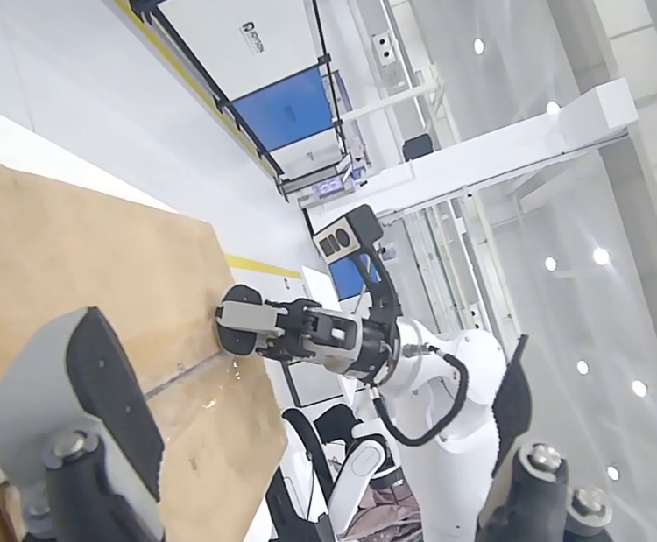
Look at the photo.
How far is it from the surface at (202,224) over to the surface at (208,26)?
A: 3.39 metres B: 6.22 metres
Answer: A
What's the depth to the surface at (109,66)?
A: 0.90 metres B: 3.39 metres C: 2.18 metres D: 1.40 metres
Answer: C
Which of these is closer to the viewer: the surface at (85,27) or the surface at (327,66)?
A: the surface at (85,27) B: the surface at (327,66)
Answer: A
